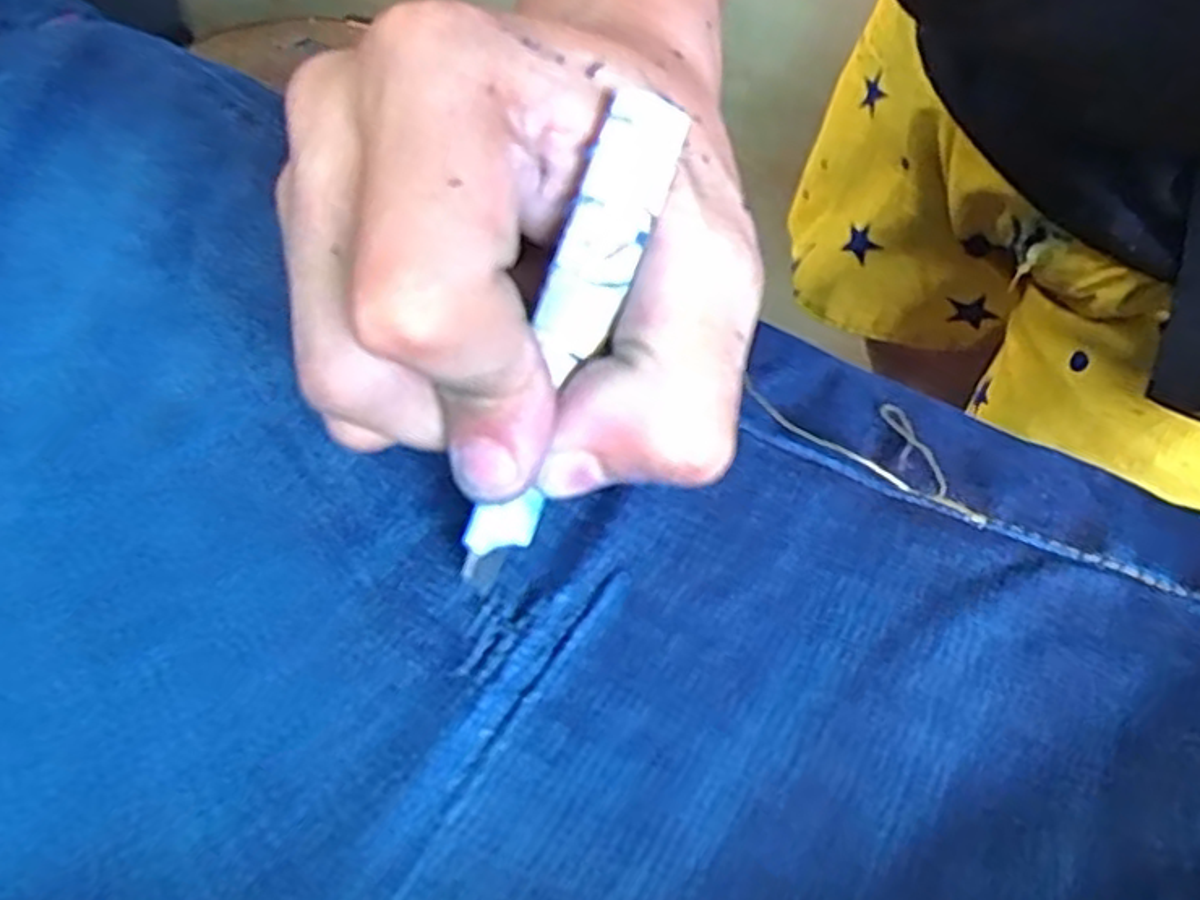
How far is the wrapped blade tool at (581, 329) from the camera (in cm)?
15.9
